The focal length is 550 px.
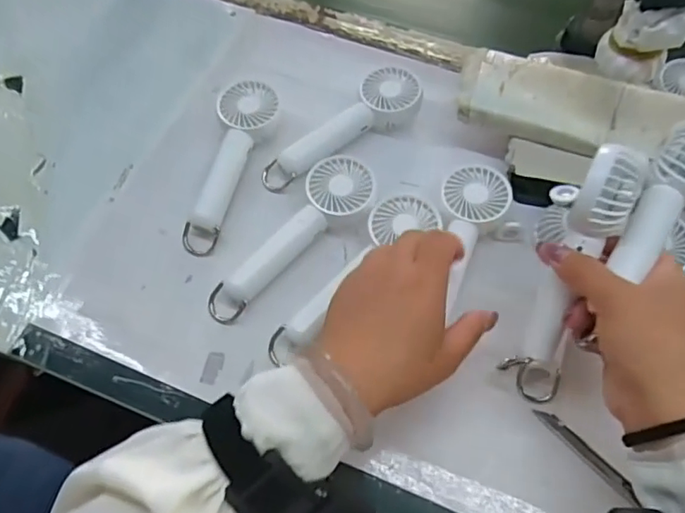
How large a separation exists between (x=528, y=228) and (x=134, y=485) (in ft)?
1.102

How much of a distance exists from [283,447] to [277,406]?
2.1cm

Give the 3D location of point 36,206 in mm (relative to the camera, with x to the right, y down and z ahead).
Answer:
(-260, -43, 480)

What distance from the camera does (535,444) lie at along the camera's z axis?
14.71 inches

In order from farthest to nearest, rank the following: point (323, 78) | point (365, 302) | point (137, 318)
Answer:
point (323, 78) > point (137, 318) > point (365, 302)

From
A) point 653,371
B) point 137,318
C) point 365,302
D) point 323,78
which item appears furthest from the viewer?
point 323,78

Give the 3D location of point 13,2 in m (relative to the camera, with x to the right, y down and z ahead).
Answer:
(-0.358, -0.276, 0.614)

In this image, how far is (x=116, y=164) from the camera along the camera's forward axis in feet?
1.622

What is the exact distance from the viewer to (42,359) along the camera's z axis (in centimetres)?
41.2

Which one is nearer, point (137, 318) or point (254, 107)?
point (137, 318)

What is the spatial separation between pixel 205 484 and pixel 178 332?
0.160 meters

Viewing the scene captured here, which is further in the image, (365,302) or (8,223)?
(8,223)

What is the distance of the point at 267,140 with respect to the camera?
495 mm

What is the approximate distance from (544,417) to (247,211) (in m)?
0.280

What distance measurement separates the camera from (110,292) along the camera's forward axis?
1.416ft

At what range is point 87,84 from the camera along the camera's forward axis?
1.777 feet

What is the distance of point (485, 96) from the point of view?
45.6cm

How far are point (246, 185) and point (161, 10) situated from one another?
256 millimetres

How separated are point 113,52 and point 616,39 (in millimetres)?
460

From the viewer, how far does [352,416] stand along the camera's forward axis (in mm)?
298

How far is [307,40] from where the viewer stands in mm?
571

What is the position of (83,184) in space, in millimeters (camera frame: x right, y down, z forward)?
(-224, -62, 487)

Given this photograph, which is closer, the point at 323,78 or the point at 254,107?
the point at 254,107
